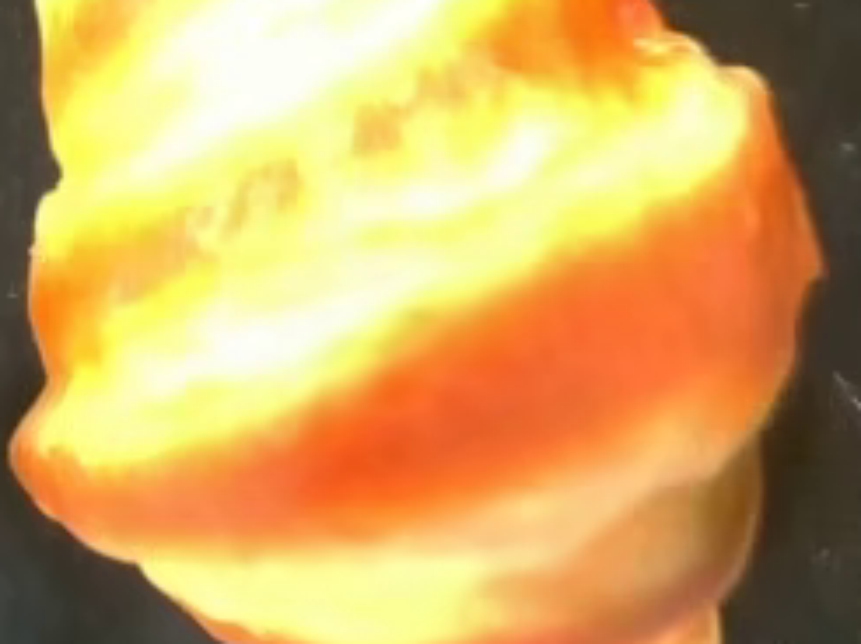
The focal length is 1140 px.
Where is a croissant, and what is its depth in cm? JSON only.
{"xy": [425, 250], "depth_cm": 9.2}
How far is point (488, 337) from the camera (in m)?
0.094
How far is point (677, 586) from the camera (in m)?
0.116
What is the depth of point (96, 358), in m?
0.104
